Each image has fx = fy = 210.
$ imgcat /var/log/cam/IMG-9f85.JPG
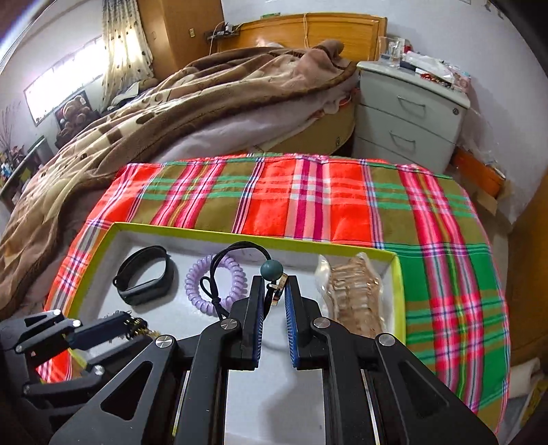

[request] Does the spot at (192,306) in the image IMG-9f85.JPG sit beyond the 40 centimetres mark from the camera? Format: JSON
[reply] {"answer": false}
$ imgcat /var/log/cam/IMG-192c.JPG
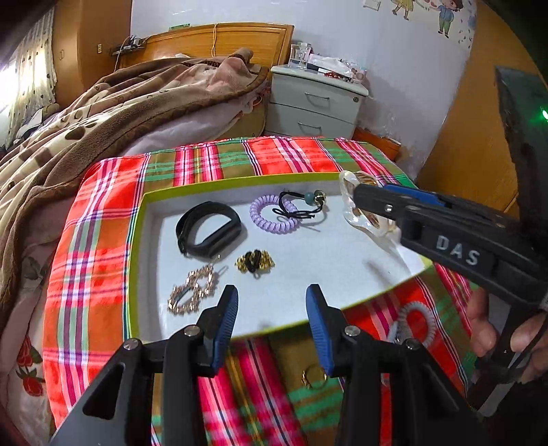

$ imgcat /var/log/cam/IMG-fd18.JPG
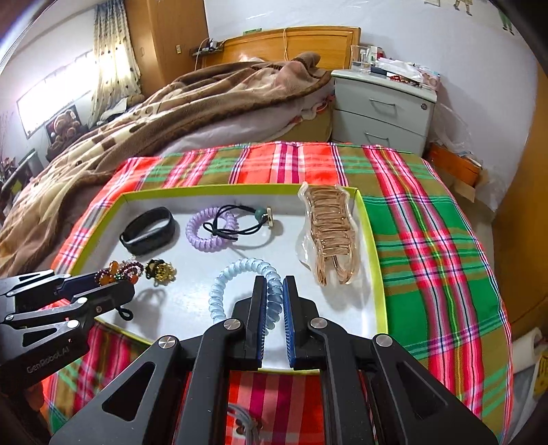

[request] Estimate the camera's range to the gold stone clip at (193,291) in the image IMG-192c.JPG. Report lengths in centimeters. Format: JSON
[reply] {"answer_cm": 16.1}
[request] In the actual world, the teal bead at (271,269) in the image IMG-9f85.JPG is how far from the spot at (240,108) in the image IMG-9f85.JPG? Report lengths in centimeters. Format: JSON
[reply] {"answer_cm": 44.7}
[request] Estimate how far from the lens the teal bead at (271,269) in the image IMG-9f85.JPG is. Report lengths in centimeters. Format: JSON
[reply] {"answer_cm": 11.7}
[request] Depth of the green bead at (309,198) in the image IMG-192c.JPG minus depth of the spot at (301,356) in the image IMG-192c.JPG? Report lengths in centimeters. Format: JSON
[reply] {"answer_cm": 9.8}
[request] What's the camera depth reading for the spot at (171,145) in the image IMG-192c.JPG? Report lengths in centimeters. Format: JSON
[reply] {"answer_cm": 42.7}
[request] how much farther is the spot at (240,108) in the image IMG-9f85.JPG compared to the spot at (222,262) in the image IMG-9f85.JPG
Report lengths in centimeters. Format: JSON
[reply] {"answer_cm": 26.0}
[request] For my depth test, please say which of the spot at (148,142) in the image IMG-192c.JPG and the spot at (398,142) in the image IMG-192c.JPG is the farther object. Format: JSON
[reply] {"answer": "spot at (398,142) in the image IMG-192c.JPG"}
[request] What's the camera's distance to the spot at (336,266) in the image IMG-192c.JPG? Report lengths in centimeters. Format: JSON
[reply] {"answer_cm": 19.7}
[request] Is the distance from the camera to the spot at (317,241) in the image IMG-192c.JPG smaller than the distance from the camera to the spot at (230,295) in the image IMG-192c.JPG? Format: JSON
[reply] {"answer": false}
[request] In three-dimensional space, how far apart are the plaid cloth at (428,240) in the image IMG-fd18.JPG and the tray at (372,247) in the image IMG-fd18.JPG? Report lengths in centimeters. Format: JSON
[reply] {"answer_cm": 9.0}
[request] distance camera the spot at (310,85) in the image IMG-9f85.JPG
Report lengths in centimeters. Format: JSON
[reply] {"answer_cm": 50.0}
